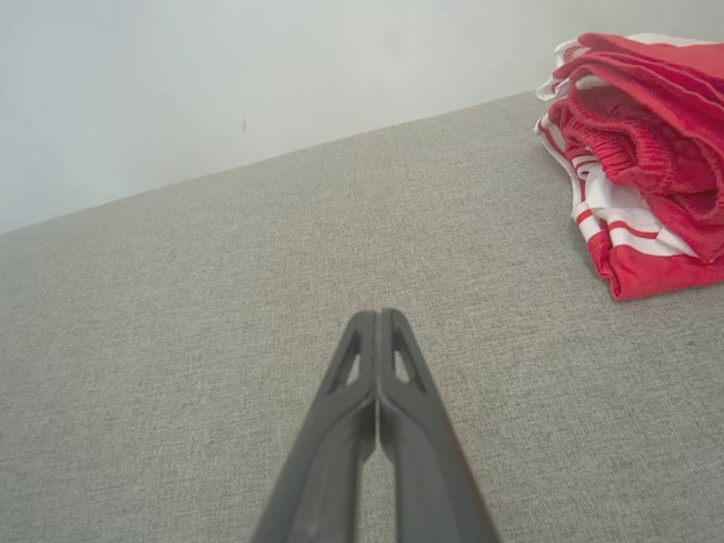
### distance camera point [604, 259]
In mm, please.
210 mm

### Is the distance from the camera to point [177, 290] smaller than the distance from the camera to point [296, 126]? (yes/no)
yes

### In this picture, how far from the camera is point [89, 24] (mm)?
577 mm

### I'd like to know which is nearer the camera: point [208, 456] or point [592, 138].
point [208, 456]

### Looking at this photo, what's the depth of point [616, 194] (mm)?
221 mm

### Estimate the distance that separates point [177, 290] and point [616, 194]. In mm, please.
252 mm

